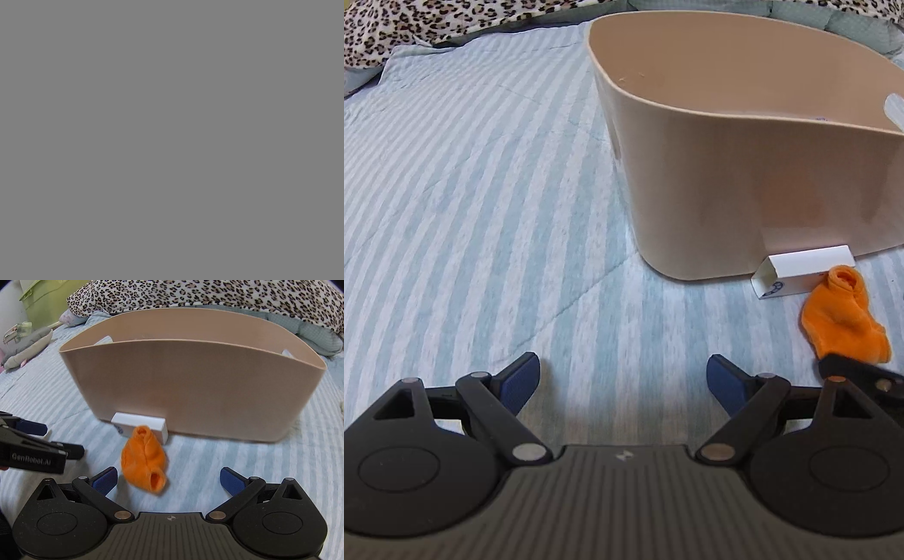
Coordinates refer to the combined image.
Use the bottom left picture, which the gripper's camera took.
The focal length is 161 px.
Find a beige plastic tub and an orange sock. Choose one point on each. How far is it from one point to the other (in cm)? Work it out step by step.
Beige plastic tub: at (189, 387), depth ≈ 12.6 cm
Orange sock: at (144, 458), depth ≈ 13.8 cm
Difference across the image ≈ 7.1 cm
Depth difference = 13.8 - 12.6 = 1.2 cm
Straight-line distance = √(difference across the image² + depth difference²) = √(7.1² + 1.2²) = 7.2 cm
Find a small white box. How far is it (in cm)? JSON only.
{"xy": [133, 420], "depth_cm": 16.5}
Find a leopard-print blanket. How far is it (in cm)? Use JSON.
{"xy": [193, 295], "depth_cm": 45.1}
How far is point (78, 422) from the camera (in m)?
0.213
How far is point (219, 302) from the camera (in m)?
0.439
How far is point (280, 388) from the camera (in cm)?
10.6
